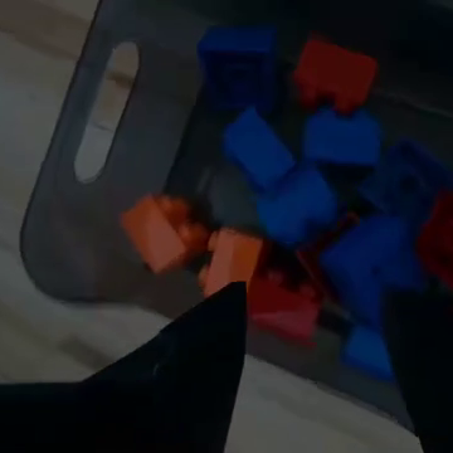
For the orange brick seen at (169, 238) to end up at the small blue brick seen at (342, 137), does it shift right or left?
right

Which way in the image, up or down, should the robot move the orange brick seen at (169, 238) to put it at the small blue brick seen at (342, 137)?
up

